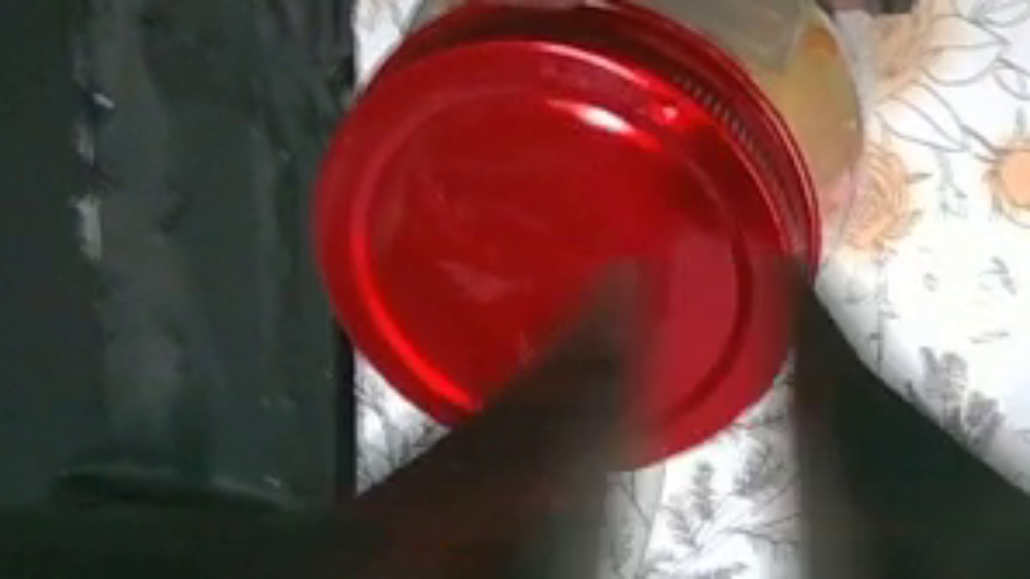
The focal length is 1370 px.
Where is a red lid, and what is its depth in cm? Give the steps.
Location: (528, 150)
Edge pixels: (324, 172), (770, 257)
Apparent size = sqrt((770 - 324)**2 + (257 - 172)**2) = 454 px
Real size ~ 5.6 cm
Depth = focal length * real size / apparent size = 1370 * 5.6 / 454 = 16.9 cm
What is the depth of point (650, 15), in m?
0.16
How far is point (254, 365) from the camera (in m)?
0.35
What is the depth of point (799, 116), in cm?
17.5
